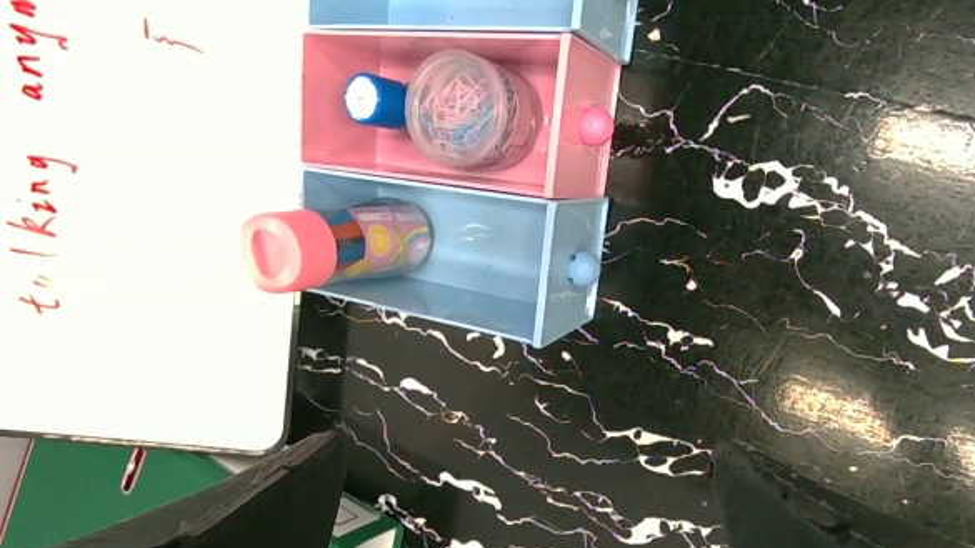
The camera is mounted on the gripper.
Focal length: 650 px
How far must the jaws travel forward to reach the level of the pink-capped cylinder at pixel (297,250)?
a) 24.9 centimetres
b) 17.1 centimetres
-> b
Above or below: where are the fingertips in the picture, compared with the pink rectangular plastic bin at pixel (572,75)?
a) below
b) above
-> a
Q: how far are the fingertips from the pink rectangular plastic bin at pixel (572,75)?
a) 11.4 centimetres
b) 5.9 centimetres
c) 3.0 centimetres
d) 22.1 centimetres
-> d
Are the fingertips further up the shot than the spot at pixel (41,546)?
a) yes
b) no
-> a
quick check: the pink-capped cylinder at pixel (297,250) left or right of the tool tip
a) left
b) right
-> a
